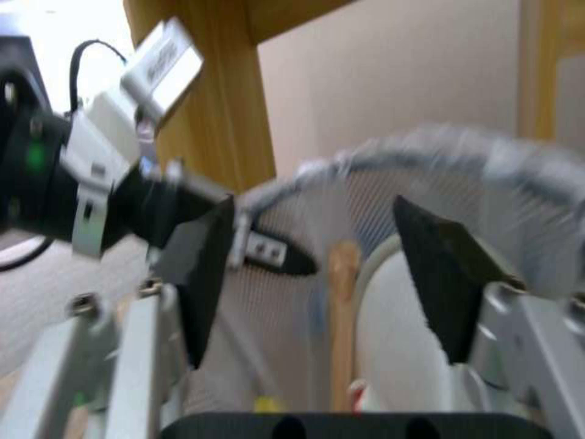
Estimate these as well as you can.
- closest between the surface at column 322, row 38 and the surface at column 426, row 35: surface at column 426, row 35
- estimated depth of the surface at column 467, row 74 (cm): 82.1
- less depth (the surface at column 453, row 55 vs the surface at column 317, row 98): surface at column 453, row 55
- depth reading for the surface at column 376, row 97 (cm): 96.5
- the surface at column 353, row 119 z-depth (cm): 102.4
